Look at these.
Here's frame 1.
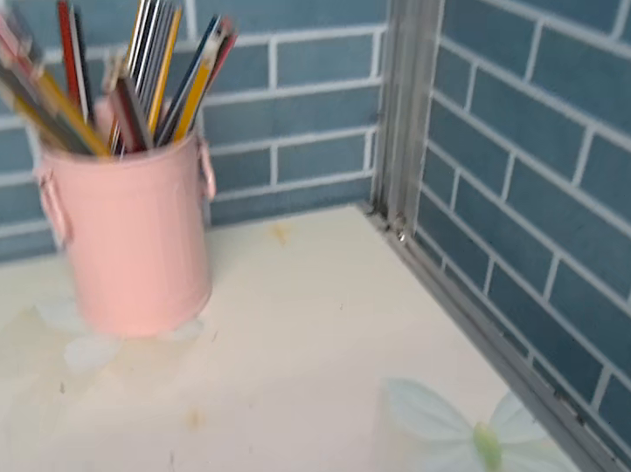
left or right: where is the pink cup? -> left
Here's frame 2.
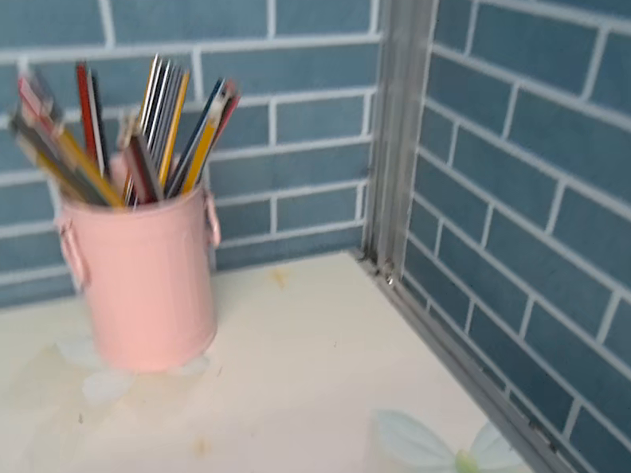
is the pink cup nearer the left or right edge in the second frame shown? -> left
